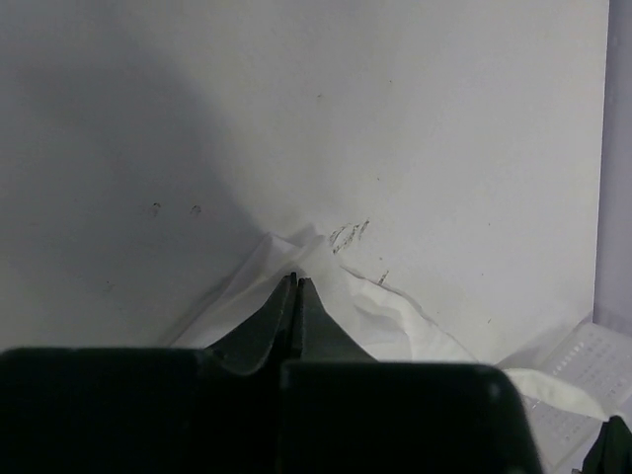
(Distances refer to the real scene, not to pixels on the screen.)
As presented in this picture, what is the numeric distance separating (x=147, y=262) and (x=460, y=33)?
0.463ft

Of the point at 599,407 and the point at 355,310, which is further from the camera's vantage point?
the point at 599,407

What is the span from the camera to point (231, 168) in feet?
0.405

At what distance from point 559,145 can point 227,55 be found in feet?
0.741

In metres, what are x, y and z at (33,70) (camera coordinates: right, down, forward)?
(-0.061, -0.037, 0.083)

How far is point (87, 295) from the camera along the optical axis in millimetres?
119

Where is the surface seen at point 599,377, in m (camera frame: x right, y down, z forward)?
(0.426, 0.206, 0.571)

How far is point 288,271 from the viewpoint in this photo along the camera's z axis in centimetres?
16.0

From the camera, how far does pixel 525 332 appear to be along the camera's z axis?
46.0cm

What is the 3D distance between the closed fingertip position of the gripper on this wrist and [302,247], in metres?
0.018

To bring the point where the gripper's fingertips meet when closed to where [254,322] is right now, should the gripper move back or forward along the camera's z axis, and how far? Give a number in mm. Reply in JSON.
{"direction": "back", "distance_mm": 52}

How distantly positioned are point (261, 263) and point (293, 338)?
6.6 cm

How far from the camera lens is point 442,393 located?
0.103 feet

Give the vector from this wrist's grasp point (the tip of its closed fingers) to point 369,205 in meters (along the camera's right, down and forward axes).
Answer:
(0.030, -0.033, 0.022)

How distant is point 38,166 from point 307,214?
89 mm

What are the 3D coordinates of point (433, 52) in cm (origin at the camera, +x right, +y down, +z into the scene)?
(4.5, -7.0, 14.4)

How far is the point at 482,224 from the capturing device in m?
0.242

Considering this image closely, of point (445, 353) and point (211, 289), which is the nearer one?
point (211, 289)

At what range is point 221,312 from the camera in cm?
15.2

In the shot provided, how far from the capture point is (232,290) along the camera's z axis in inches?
5.92

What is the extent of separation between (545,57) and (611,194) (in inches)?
7.73

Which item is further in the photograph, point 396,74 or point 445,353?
point 445,353

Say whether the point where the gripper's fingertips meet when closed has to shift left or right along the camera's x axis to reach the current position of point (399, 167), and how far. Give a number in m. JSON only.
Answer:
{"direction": "right", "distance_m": 0.043}

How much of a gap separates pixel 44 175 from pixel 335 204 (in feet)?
0.325

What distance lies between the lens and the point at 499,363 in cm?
46.8

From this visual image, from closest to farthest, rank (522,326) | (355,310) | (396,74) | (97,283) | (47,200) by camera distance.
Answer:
(47,200), (97,283), (396,74), (355,310), (522,326)

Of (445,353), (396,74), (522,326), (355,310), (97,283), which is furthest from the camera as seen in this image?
(522,326)
